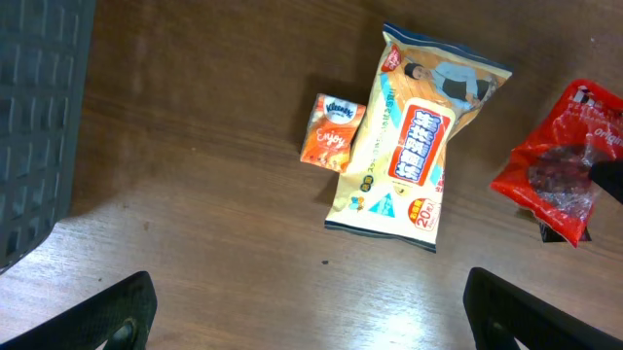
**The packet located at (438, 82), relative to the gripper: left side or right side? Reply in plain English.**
The packet located at (438, 82) is positioned to the gripper's right.

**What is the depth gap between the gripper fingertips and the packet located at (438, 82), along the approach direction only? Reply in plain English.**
The remaining forward travel before the fingers are even with the packet located at (438, 82) is 261 millimeters.

